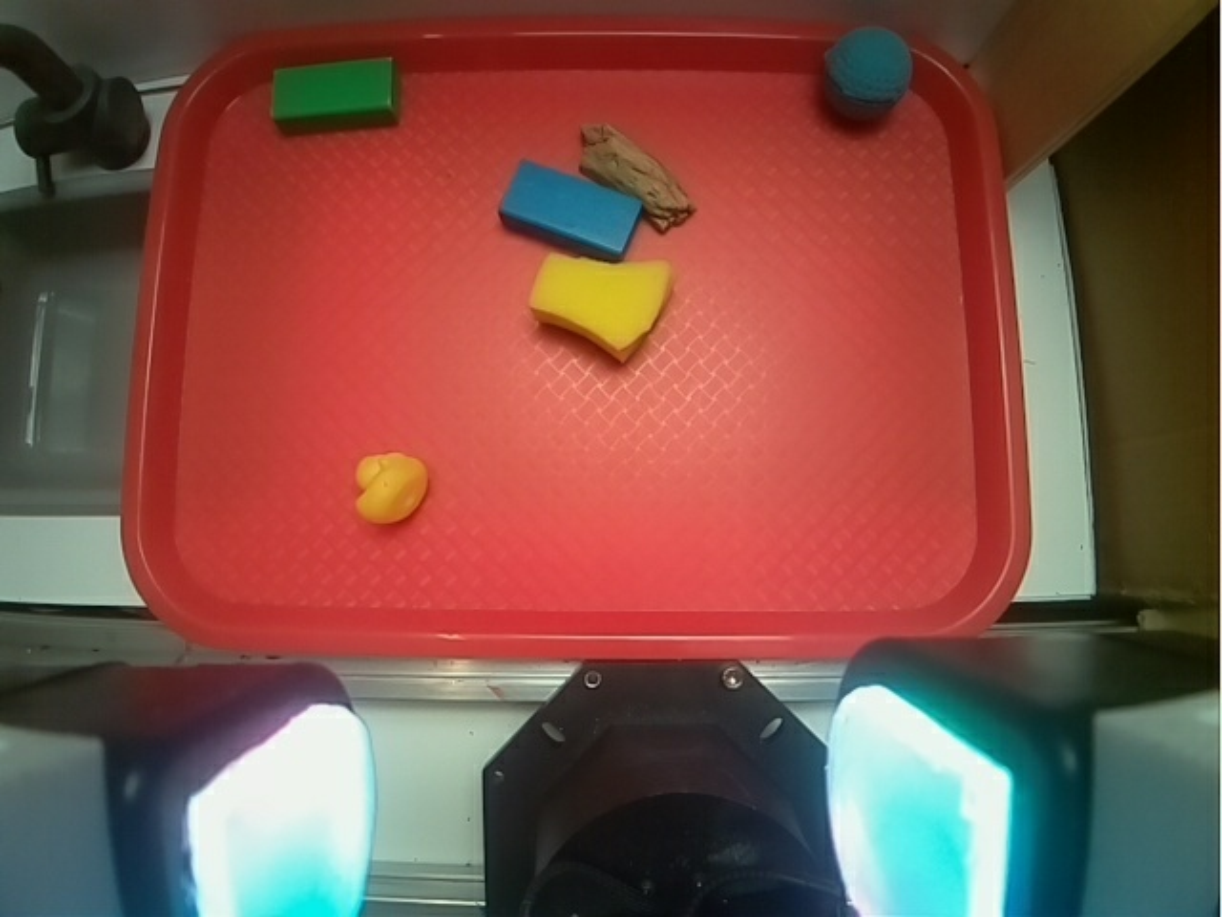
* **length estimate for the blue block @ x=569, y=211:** 6 centimeters
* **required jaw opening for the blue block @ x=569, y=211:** 3 centimeters
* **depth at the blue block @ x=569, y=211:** 29 centimeters
